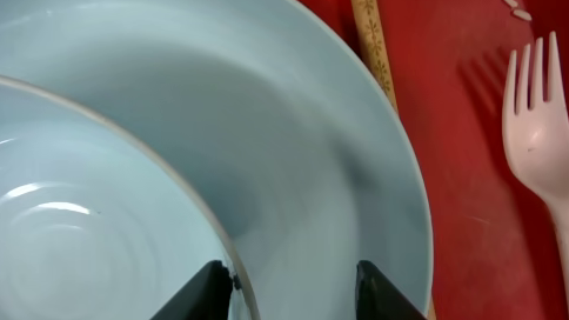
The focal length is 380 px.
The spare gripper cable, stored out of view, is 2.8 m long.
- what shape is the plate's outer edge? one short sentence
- The plate's outer edge is round.
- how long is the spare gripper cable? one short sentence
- The spare gripper cable is 2.8 m long.
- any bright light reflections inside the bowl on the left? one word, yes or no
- Yes
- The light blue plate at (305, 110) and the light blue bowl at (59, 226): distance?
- 3.2 in
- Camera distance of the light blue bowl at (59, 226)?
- 4.6 in
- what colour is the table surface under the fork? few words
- Red
